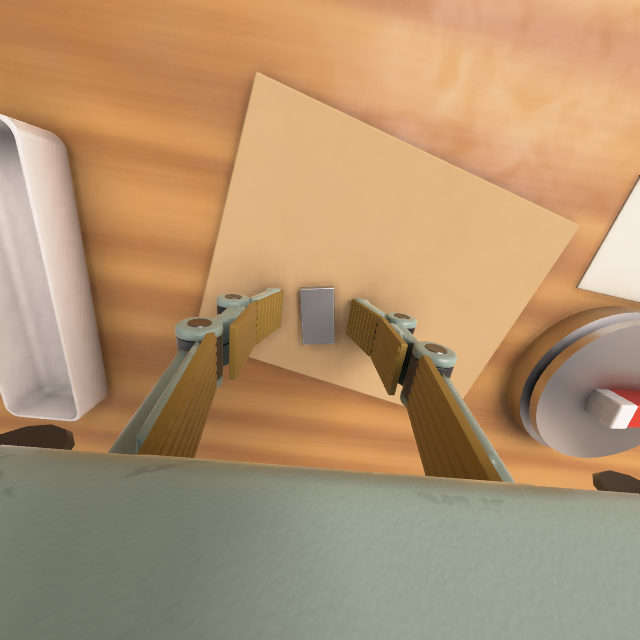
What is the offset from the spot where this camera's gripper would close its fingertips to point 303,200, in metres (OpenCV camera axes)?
(-0.009, -0.087, -0.012)

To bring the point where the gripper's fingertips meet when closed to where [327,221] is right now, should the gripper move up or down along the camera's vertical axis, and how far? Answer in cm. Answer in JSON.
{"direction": "up", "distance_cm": 7.4}

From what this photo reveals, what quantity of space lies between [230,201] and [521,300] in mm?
249

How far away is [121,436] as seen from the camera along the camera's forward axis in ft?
0.228

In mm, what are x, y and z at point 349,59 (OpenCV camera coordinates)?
(19, -170, 168)

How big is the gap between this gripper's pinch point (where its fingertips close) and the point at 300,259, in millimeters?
49

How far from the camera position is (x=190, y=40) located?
0.163 meters

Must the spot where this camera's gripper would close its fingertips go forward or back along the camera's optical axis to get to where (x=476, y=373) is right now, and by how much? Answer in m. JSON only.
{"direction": "forward", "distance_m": 0.042}

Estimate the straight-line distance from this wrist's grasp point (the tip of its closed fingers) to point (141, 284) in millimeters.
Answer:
150

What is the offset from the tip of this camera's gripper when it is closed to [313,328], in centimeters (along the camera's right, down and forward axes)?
(-0.2, 0.8, 1.6)

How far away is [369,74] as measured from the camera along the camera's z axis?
0.559 feet

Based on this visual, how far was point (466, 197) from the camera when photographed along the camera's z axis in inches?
7.47

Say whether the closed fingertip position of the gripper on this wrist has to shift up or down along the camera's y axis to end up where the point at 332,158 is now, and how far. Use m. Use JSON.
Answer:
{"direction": "up", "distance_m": 0.113}

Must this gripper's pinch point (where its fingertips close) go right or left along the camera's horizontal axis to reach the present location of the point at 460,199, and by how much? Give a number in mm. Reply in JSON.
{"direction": "right", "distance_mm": 107}

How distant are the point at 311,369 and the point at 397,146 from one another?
0.612 ft

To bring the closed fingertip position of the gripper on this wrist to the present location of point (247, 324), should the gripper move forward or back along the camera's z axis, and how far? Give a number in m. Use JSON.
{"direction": "back", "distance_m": 0.051}

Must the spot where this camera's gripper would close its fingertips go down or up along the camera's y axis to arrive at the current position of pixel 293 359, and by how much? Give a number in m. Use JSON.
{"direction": "down", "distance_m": 0.036}

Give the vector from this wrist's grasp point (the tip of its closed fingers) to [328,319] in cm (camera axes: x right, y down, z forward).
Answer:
(1.0, 0.0, 1.4)

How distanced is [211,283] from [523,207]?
248 millimetres

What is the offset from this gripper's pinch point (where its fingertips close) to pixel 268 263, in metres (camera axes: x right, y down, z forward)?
(-0.038, -0.044, 0.003)
